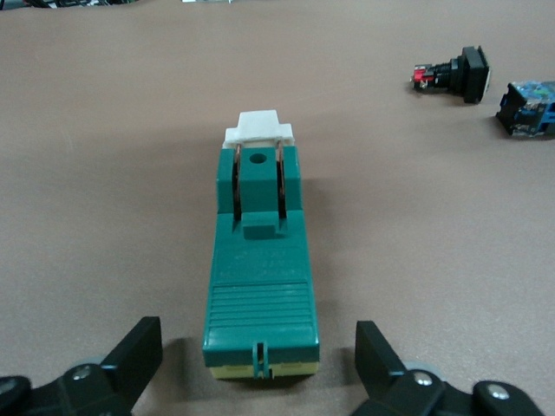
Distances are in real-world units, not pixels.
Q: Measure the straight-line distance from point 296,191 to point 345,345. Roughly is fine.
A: The distance is about 7 centimeters.
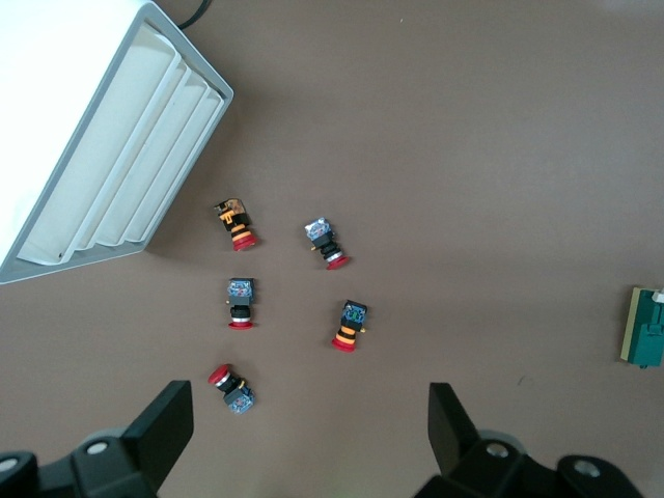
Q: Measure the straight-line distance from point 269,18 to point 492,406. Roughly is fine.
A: The distance is about 71 centimeters.
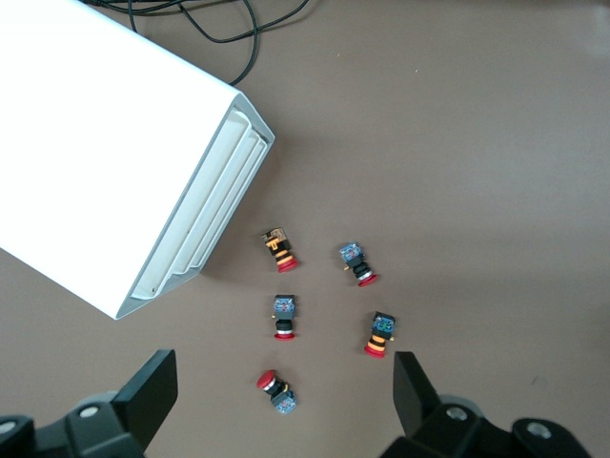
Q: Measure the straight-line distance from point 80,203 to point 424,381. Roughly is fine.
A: The distance is about 39 centimeters.
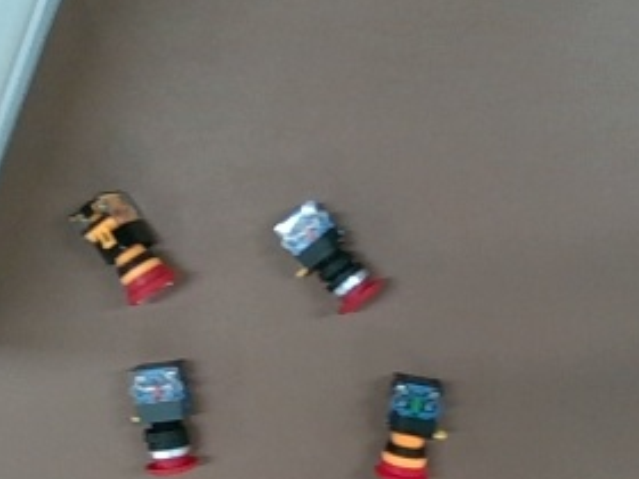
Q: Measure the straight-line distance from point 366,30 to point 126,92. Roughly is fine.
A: The distance is about 17 centimeters.
